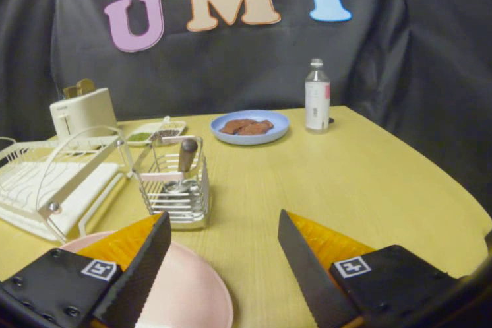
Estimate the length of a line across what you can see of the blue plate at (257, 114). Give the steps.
Physical span ≈ 19.4 cm
Opposite edges: (210, 127), (288, 127)
Span in pixels = 288 − 210 = 78 px
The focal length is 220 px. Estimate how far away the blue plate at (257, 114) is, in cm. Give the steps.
Depth = focal length × physical span / span in pixels = 220 × 19.4 / 78 = 54.7 cm
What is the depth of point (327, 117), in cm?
47.2
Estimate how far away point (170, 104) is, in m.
0.819
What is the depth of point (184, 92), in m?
0.794
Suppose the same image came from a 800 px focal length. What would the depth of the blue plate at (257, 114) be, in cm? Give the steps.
Depth = focal length × physical span / span in pixels = 800 × 19.4 / 78 = 199.0 cm
